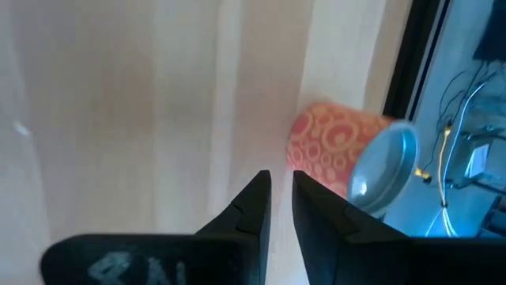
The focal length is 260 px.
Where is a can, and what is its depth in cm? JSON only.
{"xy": [352, 147], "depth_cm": 14.2}
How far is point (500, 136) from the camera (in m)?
2.430
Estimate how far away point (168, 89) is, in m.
0.124
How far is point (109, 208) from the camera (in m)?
0.129
